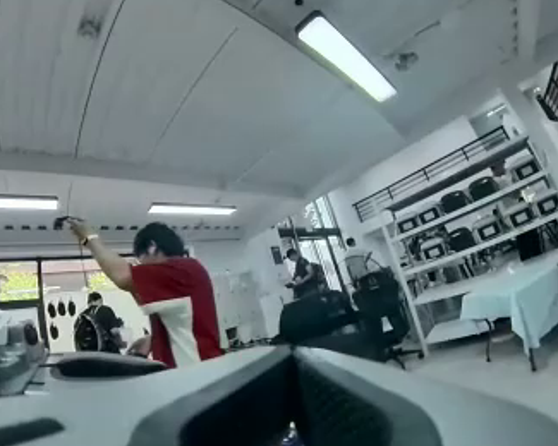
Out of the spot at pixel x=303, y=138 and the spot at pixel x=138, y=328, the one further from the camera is the spot at pixel x=138, y=328.
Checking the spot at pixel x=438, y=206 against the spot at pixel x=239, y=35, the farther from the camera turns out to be the spot at pixel x=438, y=206.
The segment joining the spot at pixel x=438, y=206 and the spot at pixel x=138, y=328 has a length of 4.70 m.
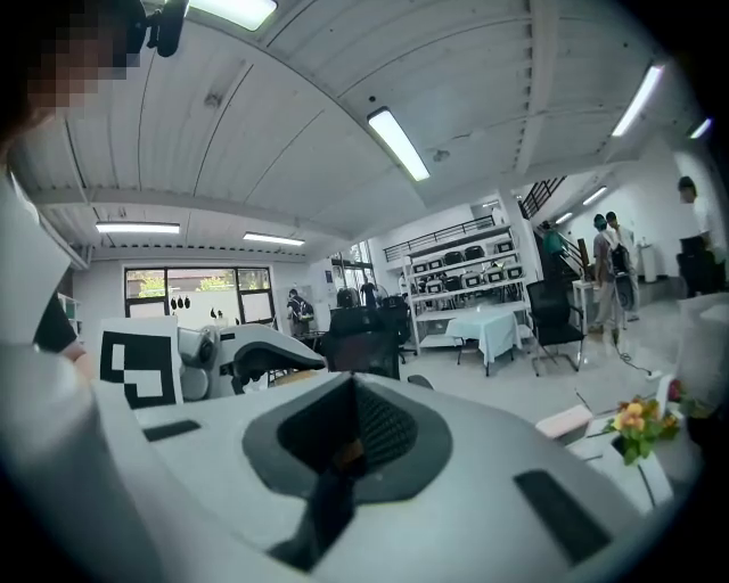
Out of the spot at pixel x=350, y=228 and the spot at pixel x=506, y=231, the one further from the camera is the spot at pixel x=350, y=228.
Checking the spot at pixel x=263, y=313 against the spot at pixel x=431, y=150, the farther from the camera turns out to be the spot at pixel x=263, y=313.
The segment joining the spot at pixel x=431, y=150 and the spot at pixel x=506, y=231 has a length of 1.84 m.
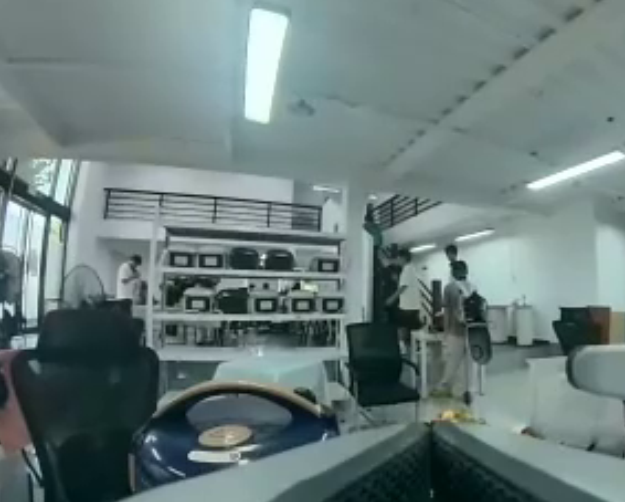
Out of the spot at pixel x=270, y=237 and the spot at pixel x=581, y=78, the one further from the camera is the spot at pixel x=270, y=237.
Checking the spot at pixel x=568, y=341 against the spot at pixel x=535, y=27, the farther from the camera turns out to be the spot at pixel x=568, y=341.
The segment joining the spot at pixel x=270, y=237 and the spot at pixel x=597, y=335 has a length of 3.32 m.
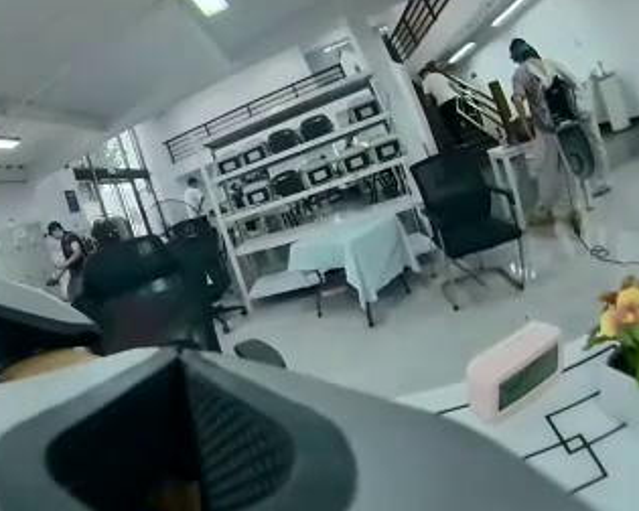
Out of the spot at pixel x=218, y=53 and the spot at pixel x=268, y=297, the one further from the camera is the spot at pixel x=268, y=297.
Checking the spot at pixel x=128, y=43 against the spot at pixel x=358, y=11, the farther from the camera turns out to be the spot at pixel x=358, y=11.
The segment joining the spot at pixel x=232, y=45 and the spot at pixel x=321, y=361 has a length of 3.17 m.
